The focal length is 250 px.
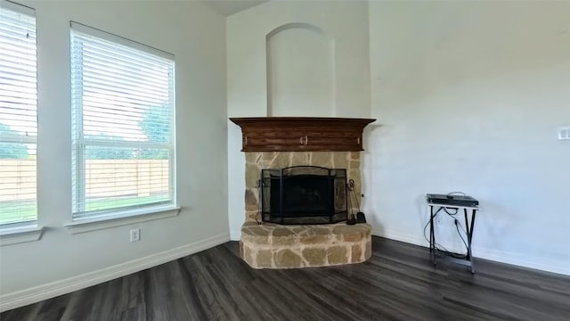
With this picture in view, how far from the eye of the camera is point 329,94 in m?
3.32

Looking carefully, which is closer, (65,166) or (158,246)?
(65,166)

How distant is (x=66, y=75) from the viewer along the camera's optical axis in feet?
6.64

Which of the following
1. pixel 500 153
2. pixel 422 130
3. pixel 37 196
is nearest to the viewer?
pixel 37 196

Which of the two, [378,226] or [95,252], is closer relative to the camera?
[95,252]

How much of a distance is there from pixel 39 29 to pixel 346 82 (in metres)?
3.08

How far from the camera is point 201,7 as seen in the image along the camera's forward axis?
117 inches

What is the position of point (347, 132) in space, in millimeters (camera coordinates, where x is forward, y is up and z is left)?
(3201, 366, -820)

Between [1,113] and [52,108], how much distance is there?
28 centimetres

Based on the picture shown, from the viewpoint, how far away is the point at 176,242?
108 inches

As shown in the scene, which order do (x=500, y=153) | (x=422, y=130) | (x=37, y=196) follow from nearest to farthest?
(x=37, y=196), (x=500, y=153), (x=422, y=130)

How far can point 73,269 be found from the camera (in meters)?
2.05

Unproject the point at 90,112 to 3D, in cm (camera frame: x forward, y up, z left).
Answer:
(218, 42, 173)

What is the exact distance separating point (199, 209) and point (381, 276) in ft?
6.90

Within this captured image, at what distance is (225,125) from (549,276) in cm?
363

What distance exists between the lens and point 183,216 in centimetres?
280

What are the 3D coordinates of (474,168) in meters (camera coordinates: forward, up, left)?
(2.66, -0.09, -2.05)

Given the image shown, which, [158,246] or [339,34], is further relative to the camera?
[339,34]

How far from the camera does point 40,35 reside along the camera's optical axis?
1.92m

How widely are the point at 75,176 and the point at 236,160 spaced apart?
63.8 inches

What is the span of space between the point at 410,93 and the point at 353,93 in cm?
70

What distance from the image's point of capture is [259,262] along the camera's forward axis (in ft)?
8.07

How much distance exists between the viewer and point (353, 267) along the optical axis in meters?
2.44
